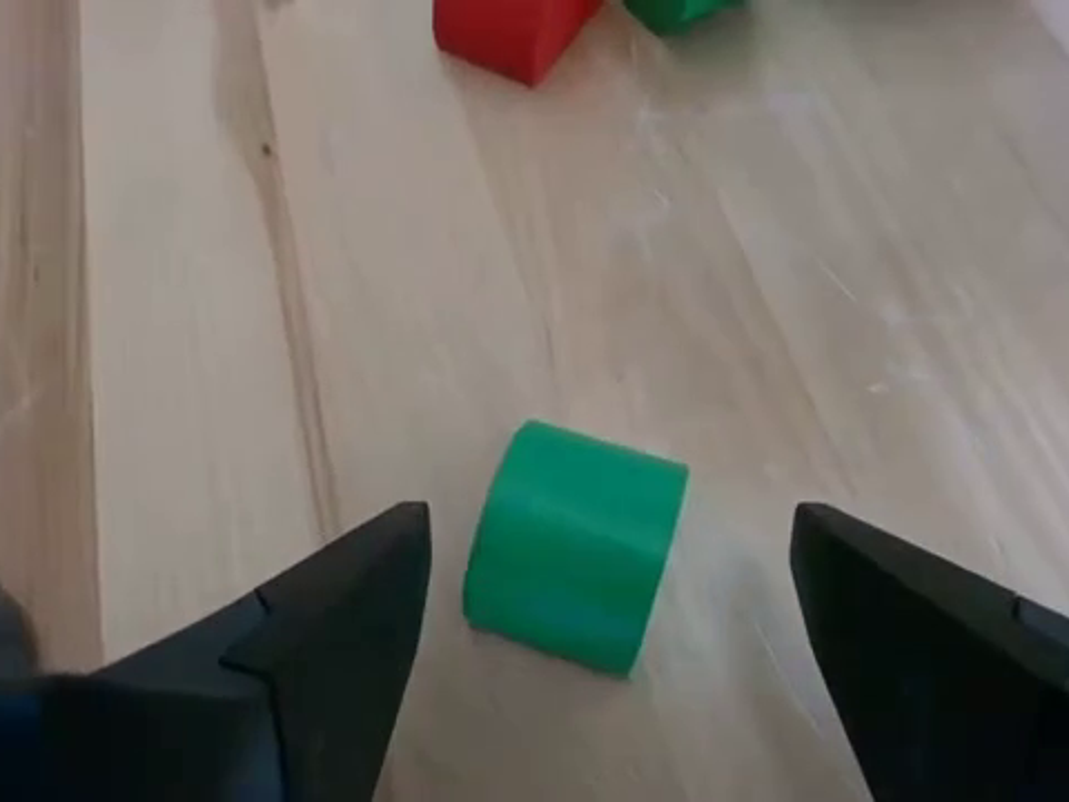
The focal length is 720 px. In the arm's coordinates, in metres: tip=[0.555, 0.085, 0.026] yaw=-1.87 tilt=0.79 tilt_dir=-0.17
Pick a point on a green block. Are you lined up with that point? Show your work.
Green block: at (586, 497)
Going straight down, the gripper lands at: (615, 533)
Gap right in the picture ≈ -0.004 m
Gap up in the picture ≈ 0.006 m
Picture right, in the arm's axes = (cos(yaw), sin(yaw)) = (cos(-1.87), sin(-1.87)) = (-0.295, -0.956)
Picture up, in the arm's axes = (-sin(yaw), cos(yaw)) = (0.956, -0.295)
Move = gap right × picture right + gap up × picture up = -0.004 × (-0.295, -0.956) + 0.006 × (0.956, -0.295) = (0.007, 0.002) m
New position = tip + move = (0.555, 0.085) + (0.007, 0.002) = (0.562, 0.087) m
Length of the move = √(0.007² + 0.002²) = 0.007 m
Lined up (within 0.02 m)? 0.007 < 0.02, so yes
